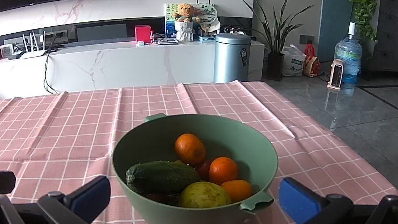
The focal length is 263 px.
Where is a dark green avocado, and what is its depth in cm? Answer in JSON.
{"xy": [161, 176], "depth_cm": 25.2}
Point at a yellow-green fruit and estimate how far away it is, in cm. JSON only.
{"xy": [204, 195], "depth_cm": 26.4}
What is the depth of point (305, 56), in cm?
218.5
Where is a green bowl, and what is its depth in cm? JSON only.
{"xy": [200, 217], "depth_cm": 22.9}
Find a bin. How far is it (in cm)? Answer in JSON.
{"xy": [231, 57], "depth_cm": 171.6}
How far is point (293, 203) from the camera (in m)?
0.105
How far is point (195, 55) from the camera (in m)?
1.909
